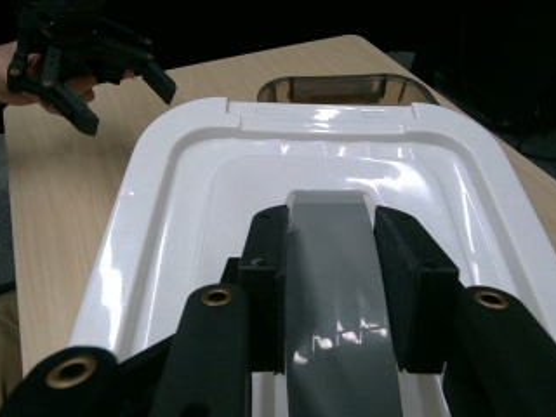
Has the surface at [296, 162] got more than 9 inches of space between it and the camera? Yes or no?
no
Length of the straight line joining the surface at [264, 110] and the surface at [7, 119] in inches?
19.4
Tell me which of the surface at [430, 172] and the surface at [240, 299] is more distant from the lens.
surface at [430, 172]
